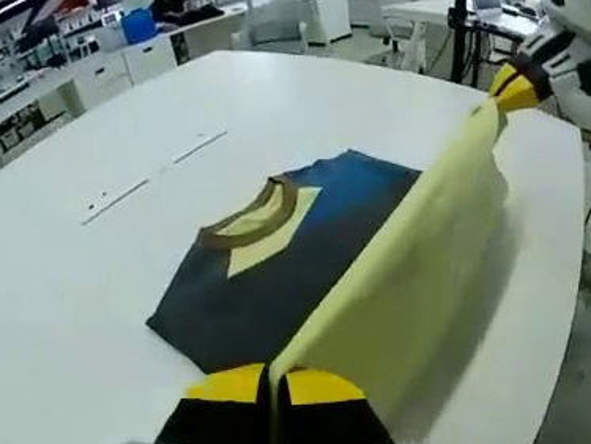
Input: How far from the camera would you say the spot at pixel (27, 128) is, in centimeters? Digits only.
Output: 334.1
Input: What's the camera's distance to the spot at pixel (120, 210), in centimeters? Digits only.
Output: 42.9
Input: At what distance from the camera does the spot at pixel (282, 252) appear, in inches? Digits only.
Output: 13.1
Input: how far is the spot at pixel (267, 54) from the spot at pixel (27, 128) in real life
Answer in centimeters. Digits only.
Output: 434.0
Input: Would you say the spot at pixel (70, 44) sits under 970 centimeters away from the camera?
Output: yes
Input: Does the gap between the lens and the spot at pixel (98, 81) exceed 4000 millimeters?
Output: no
